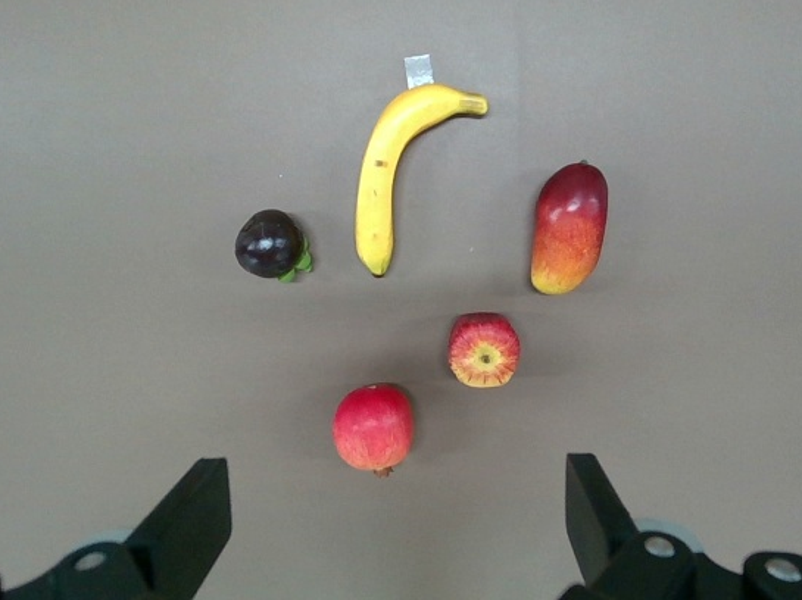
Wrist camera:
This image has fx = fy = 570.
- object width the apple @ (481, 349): 6cm
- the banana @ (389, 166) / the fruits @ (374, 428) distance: 23cm
